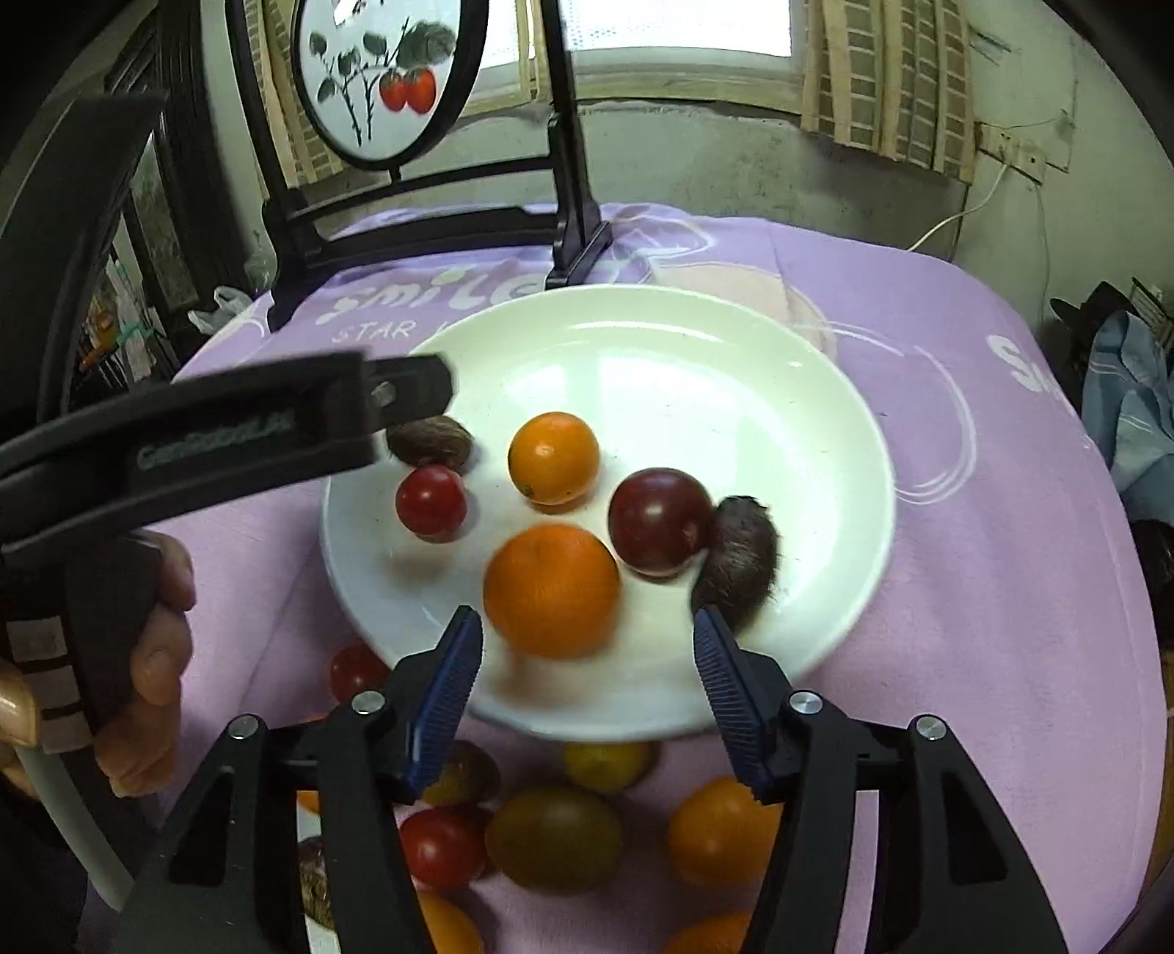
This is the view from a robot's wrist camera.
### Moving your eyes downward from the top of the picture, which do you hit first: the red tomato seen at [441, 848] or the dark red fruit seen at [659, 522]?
the dark red fruit

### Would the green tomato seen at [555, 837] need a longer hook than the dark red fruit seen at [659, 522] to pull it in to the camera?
no

